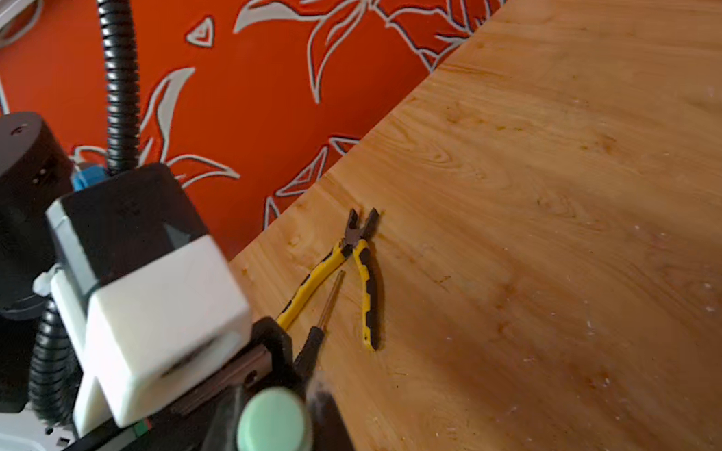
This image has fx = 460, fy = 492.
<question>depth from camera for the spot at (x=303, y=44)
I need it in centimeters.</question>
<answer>63.8 centimeters</answer>
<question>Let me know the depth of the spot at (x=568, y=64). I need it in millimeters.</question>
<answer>597 millimeters</answer>
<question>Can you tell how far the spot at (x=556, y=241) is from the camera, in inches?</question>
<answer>18.4 inches</answer>
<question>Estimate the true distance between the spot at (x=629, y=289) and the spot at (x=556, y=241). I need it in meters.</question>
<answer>0.068 meters</answer>
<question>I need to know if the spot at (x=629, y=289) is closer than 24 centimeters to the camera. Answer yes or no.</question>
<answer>no</answer>
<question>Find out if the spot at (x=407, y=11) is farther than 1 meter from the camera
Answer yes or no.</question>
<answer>no</answer>
